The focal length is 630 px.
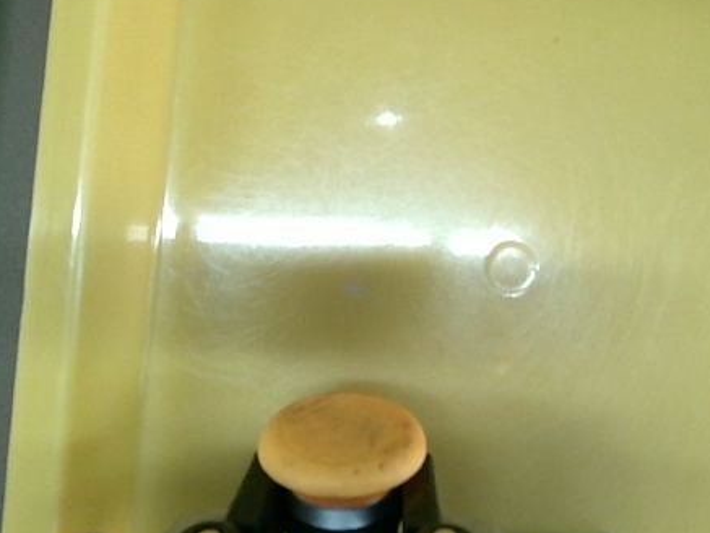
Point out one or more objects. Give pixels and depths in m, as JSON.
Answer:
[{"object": "button", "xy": [343, 447], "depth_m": 0.142}, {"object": "tray floor", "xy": [514, 116], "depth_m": 0.192}]

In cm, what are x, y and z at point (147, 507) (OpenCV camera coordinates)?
(-6.3, 7.3, 19.4)

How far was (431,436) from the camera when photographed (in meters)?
0.193

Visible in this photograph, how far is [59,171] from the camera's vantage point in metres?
0.164

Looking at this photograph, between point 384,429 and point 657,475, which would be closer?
point 384,429

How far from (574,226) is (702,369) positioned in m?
0.061

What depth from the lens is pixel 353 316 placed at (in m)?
0.193

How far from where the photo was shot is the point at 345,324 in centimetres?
19.3

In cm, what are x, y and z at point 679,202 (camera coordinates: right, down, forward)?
(10.2, -2.0, 19.2)

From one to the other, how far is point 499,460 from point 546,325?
44mm

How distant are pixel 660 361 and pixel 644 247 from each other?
0.036 meters

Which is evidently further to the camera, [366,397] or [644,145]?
[644,145]

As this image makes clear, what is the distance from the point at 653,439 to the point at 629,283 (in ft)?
0.163

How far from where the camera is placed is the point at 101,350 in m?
0.176

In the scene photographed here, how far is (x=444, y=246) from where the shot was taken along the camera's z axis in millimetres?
193

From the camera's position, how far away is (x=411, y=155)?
0.193 metres

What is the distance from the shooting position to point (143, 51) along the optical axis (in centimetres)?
18.1

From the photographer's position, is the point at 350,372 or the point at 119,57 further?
the point at 350,372
